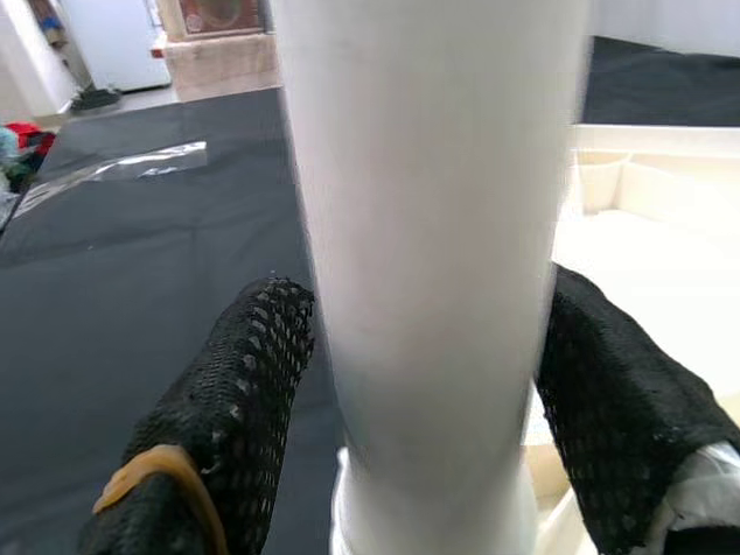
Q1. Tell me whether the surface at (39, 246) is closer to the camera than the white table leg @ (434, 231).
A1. No.

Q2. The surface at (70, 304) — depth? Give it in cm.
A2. About 26.3 cm.

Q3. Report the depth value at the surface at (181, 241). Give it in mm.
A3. Roughly 308 mm.

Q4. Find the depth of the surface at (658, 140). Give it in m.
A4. About 0.318 m from the camera.

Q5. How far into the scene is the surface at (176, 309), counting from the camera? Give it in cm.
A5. It's roughly 25.5 cm from the lens.

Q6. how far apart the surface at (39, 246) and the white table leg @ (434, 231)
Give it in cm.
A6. About 34.8 cm apart.

